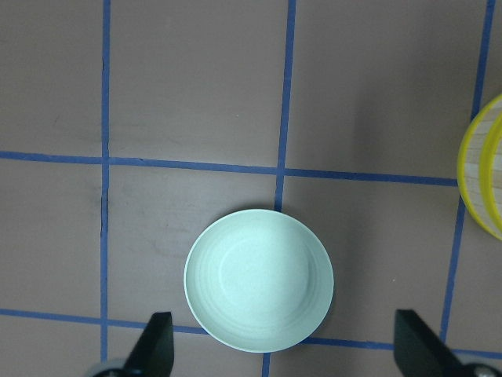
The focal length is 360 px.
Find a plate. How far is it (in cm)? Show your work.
Location: (260, 280)
Edge pixels: (184, 281), (333, 281)
Size in pixels = 333 - 184 = 149 px
Physical size ≈ 19.8 cm
Depth = focal length * physical size / size in pixels = 360 * 19.8 / 149 = 47.8 cm
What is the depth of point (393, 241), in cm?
49.0
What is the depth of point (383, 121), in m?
0.47
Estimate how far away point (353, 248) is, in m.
0.49
